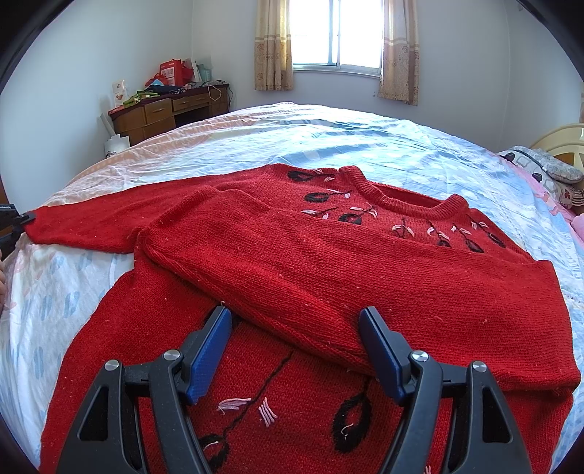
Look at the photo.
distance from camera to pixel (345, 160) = 323 mm
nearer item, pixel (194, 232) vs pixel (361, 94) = Pixel (194, 232)
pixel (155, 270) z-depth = 135 mm
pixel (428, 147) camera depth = 465 mm
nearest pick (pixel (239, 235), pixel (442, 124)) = Pixel (239, 235)
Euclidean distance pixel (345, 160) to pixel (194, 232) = 259 mm
